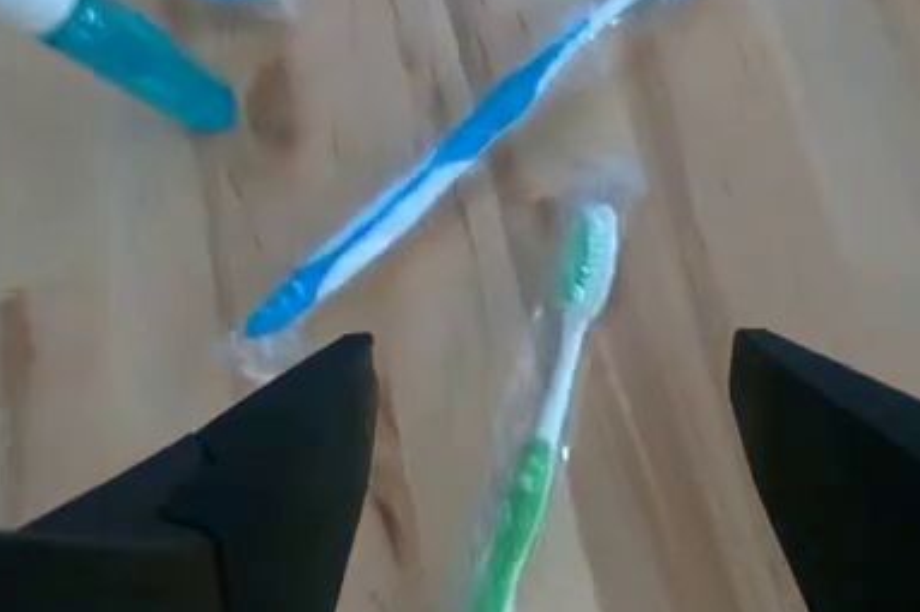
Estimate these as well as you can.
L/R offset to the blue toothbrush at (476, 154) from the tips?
It's 15 mm left.
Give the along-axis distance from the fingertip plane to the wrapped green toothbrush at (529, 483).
It's 72 mm.
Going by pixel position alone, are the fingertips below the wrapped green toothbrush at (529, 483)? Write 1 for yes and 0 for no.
0.
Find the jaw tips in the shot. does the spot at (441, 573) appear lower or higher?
In the shot, the spot at (441, 573) appears lower than the jaw tips.
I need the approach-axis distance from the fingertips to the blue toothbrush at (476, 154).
116 mm more.
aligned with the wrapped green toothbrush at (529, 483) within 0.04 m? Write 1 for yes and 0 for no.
0
